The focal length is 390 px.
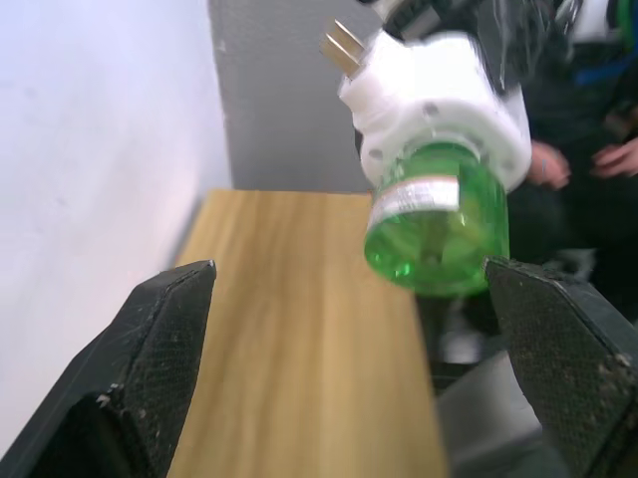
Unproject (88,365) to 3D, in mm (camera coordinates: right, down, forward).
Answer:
(-36, 20, 60)

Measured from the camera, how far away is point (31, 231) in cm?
24.5

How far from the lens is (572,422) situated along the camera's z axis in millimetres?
67

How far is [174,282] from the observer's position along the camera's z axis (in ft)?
0.262

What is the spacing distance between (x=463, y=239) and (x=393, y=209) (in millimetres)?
22

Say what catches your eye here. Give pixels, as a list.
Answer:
- bottle (439,231)

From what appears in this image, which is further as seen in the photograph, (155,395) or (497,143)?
(497,143)

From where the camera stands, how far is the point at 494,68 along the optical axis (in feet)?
0.425

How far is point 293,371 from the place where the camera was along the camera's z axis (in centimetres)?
38.6

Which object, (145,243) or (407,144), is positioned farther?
(145,243)

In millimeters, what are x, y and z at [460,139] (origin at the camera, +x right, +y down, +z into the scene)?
(45, -32, 125)

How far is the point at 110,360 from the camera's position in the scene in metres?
0.060

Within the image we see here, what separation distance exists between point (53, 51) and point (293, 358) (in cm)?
32.2

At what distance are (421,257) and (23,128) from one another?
255 millimetres

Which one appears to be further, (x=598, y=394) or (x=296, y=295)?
(x=296, y=295)

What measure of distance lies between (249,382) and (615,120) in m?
0.957

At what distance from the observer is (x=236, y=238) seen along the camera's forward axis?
533 millimetres

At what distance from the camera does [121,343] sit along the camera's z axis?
0.207 ft
